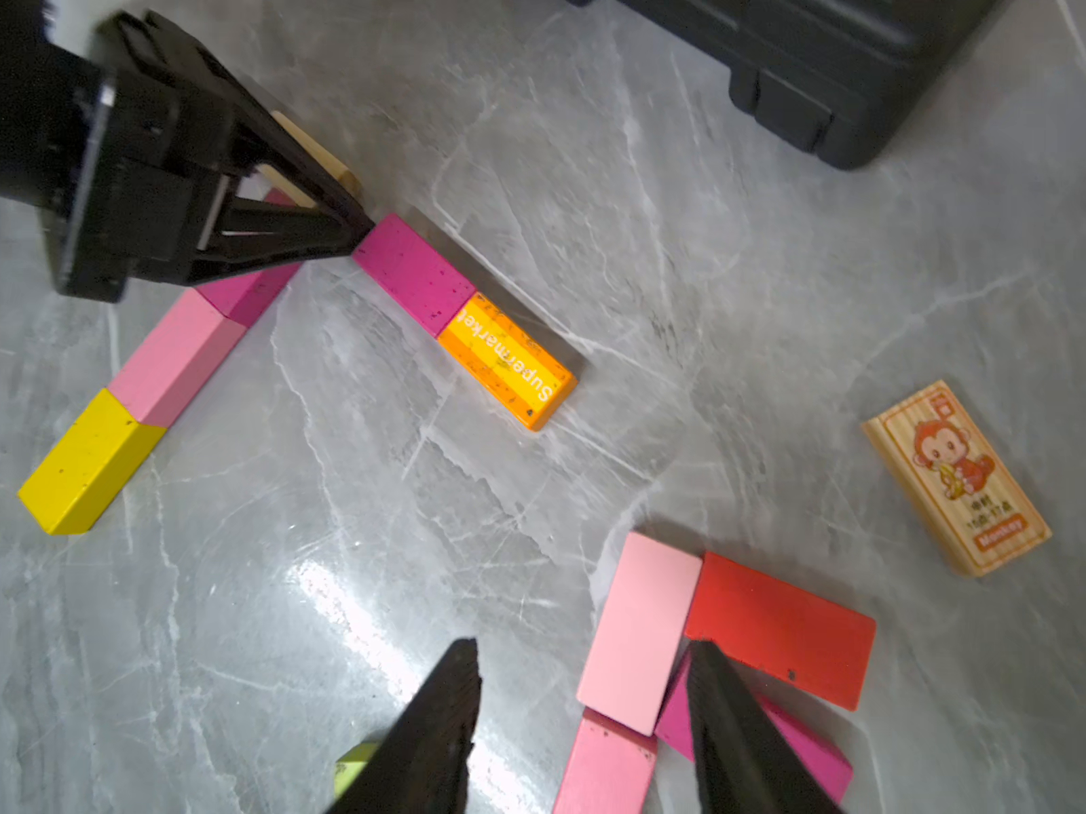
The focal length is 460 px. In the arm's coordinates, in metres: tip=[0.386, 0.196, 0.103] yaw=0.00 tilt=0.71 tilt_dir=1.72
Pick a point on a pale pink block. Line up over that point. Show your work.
Pale pink block: pixel (634, 620)
Where the gripper would land: (612, 604)
Offset right in the picture ≈ 0.009 m
Offset up in the picture ≈ -0.005 m
Picture right, in the arm's axes = (cos(yaw), sin(yaw)) = (cos(0.00), sin(0.00)) = (1.000, 0.000)
Picture up, in the arm's axes = (-sin(yaw), cos(yaw)) = (0.000, 1.000)
Move = offset right × picture right + offset up × picture up = 0.009 × (1.000, 0.000) + (-0.005) × (0.000, 1.000) = (0.009, -0.005) m
Goal = tip + move = (0.386, 0.196) + (0.009, -0.005) = (0.395, 0.191) m
Distance to move = √(0.009² + (-0.005)²) = 0.010 m
Lined up before the move (within 0.02 m)? 0.010 < 0.02, so yes
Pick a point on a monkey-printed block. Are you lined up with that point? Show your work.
Monkey-printed block: pixel (960, 478)
Where the gripper would land: (612, 604)
Offset right in the picture ≈ 0.125 m
Offset up in the picture ≈ 0.043 m
Picture right, in the arm's axes = (cos(yaw), sin(yaw)) = (cos(0.00), sin(0.00)) = (1.000, 0.000)
Picture up, in the arm's axes = (-sin(yaw), cos(yaw)) = (0.000, 1.000)
Move = offset right × picture right + offset up × picture up = 0.125 × (1.000, 0.000) + 0.043 × (0.000, 1.000) = (0.125, 0.043) m
Goal = tip + move = (0.386, 0.196) + (0.125, 0.043) = (0.511, 0.239) m
Distance to move = √(0.125² + 0.043²) = 0.132 m
Lined up (within 0.02 m)? 0.132 ≥ 0.02, so no
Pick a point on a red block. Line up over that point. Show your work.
Red block: pixel (782, 626)
Where the gripper would land: (612, 604)
Offset right in the picture ≈ 0.061 m
Offset up in the picture ≈ -0.005 m
Picture right, in the arm's axes = (cos(yaw), sin(yaw)) = (cos(0.00), sin(0.00)) = (1.000, 0.000)
Picture up, in the arm's axes = (-sin(yaw), cos(yaw)) = (0.000, 1.000)
Move = offset right × picture right + offset up × picture up = 0.061 × (1.000, 0.000) + (-0.005) × (0.000, 1.000) = (0.061, -0.005) m
Goal = tip + move = (0.386, 0.196) + (0.061, -0.005) = (0.447, 0.191) m
Distance to move = √(0.061² + (-0.005)²) = 0.061 m
Lined up before the move (within 0.02 m)? 0.061 ≥ 0.02, so no
